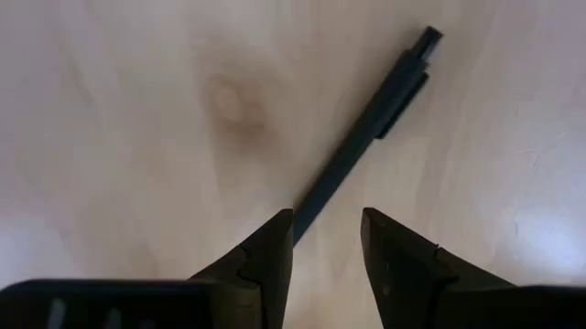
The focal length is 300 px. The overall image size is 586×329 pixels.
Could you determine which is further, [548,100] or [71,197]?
[71,197]

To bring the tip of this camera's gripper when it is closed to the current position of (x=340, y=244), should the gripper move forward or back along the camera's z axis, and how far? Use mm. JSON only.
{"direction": "forward", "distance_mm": 36}

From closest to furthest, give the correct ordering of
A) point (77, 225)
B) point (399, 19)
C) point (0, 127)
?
point (399, 19)
point (0, 127)
point (77, 225)

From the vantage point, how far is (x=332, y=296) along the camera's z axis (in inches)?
6.48

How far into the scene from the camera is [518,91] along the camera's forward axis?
0.352ft

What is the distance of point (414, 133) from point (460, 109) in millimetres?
18

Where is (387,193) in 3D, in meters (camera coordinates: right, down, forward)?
(0.040, 0.011, 0.130)

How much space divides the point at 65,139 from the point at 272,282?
109mm

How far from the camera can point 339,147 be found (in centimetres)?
11.9

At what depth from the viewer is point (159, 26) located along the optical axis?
9.9 cm

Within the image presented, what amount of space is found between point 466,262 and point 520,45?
0.268ft

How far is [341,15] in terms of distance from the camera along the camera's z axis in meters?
0.10

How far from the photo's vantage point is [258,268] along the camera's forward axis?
63 mm

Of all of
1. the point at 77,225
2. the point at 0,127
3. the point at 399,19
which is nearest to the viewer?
the point at 399,19

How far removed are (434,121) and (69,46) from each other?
0.445 ft

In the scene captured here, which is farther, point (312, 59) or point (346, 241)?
point (346, 241)

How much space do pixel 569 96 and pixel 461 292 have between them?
0.345 ft

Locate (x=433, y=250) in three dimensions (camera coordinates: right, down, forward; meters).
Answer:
(0.033, 0.020, 0.070)

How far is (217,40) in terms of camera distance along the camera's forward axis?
0.10m

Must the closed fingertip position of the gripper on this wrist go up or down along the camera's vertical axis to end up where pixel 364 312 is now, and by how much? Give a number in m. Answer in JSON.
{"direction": "down", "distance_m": 0.065}

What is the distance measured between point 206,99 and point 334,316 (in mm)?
141

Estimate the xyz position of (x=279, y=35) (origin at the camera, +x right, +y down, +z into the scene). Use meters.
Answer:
(-0.005, -0.045, 0.100)

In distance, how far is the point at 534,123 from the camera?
0.372 feet

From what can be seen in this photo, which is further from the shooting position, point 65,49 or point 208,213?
point 208,213

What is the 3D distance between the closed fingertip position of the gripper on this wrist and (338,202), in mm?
25

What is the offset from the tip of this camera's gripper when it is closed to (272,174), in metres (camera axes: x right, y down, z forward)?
(-0.020, -0.016, 0.017)

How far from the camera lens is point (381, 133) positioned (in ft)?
0.38
